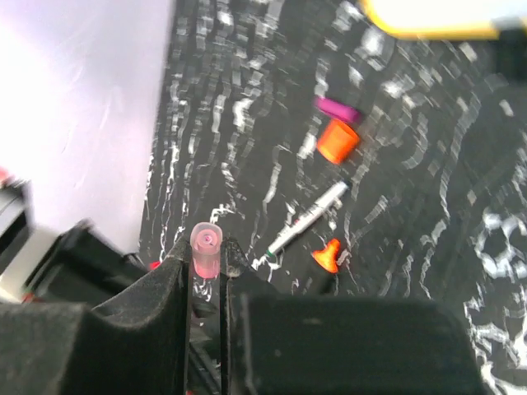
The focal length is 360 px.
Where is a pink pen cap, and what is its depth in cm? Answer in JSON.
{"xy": [335, 110], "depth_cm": 32.4}
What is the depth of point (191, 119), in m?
0.560
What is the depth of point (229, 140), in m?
0.478
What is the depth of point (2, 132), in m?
0.584
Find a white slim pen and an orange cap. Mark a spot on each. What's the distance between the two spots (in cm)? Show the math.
White slim pen: pixel (335, 191), depth ≈ 33.2 cm
Orange cap: pixel (338, 141), depth ≈ 32.0 cm
Gap in the image plane ≈ 4.4 cm
Depth gap = 33.2 - 32.0 = 1.2 cm
Straight-line distance = sqrt(gap in the image plane^2 + depth gap^2) = sqrt(4.4^2 + 1.2^2) = 4.6 cm
